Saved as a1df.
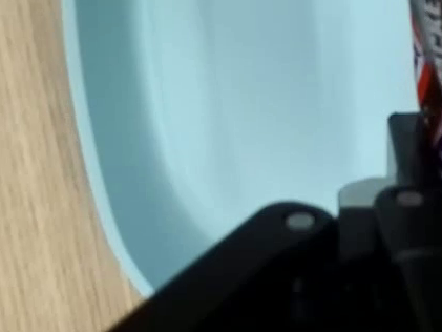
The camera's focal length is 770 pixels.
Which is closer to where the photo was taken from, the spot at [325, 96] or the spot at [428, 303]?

The spot at [428, 303].

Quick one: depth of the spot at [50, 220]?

I'd say 0.250m.

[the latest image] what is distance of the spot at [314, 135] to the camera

Roughly 0.237m.

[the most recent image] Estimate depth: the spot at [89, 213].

The camera is 0.249m from the spot at [89, 213].

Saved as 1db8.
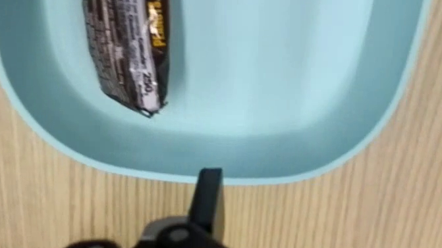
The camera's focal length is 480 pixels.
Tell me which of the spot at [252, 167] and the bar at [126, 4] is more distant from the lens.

The farther one is the spot at [252, 167].

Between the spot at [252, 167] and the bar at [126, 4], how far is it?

Roughly 0.096m in a straight line.

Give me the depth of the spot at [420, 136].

The depth is 0.261m.

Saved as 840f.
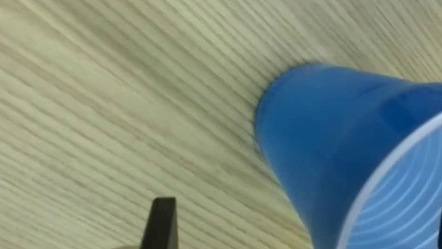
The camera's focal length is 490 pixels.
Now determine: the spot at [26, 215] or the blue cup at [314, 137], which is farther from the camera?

The spot at [26, 215] is deeper.

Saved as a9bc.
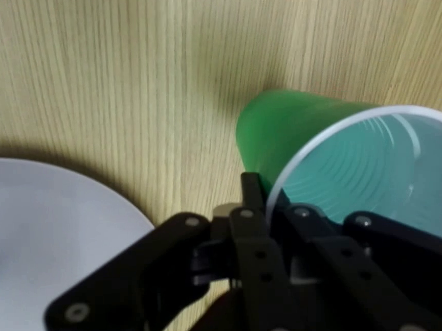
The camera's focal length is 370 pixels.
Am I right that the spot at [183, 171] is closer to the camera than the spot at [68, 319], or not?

no

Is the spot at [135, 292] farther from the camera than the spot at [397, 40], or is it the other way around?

The farther one is the spot at [397, 40].

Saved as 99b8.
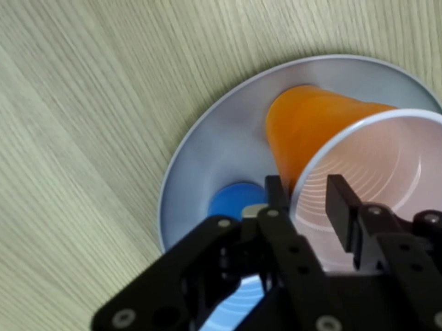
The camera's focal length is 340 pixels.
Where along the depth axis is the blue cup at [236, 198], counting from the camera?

I'd estimate 0.254m.

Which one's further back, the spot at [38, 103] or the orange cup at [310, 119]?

The spot at [38, 103] is more distant.

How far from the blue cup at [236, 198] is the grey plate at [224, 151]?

Just about 0.038m.

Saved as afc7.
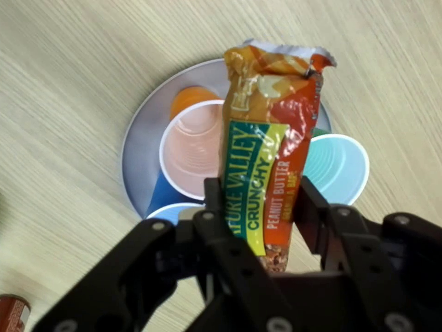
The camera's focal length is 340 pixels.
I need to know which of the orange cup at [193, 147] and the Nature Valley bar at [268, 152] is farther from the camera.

The orange cup is further away.

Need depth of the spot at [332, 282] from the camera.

Somewhere near 0.094m.

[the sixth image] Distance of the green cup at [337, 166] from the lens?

It's roughly 0.360m from the lens.

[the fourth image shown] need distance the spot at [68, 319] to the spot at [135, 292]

Somewhere around 0.016m.

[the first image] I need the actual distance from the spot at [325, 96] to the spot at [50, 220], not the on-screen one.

Approximately 0.093m.

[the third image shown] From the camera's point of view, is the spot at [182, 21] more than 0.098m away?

yes

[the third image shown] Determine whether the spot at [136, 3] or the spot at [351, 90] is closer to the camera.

Going with the spot at [351, 90].

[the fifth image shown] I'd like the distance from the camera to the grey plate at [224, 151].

I'd say 0.262m.

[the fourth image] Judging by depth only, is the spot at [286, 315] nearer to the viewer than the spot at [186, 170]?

yes

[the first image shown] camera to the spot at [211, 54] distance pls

The spot at [211, 54] sits about 0.229m away.

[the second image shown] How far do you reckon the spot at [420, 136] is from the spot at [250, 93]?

Roughly 0.099m.

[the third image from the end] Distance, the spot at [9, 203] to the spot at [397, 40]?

It comes to 0.323m.

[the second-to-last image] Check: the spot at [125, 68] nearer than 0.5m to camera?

yes

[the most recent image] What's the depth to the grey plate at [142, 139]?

It's 0.388m away.

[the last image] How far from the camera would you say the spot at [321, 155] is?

That's 0.370m.

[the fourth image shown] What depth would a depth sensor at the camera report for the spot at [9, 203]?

It's about 0.282m away.

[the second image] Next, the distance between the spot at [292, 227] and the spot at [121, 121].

Around 0.114m, point to point.

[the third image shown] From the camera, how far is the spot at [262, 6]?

It's 0.224m away.

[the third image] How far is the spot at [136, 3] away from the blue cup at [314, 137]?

Around 0.094m, point to point.

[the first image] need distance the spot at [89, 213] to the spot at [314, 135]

~0.074m

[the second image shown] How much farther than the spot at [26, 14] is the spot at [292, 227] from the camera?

Close to 0.054m.

